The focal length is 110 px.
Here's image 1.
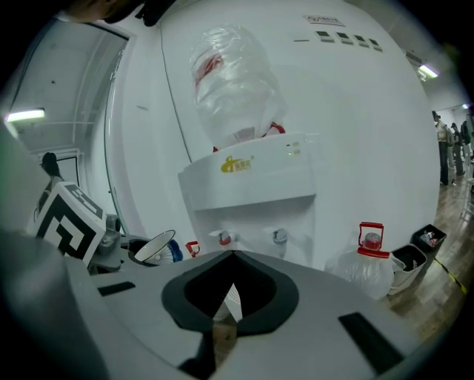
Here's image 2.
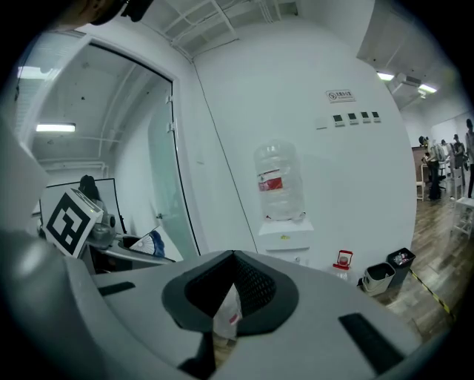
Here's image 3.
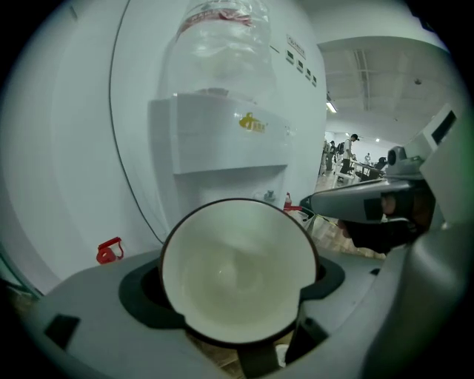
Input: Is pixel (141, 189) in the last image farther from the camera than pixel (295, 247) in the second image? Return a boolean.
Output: false
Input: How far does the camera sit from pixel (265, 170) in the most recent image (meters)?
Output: 0.244m
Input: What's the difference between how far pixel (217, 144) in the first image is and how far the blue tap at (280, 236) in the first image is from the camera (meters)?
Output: 0.120m
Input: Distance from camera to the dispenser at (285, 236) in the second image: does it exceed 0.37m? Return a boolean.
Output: true
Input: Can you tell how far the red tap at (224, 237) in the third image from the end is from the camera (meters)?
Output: 0.213m
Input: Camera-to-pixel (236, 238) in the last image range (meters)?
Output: 0.086m
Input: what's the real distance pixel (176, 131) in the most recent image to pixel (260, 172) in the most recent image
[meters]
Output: 0.178m
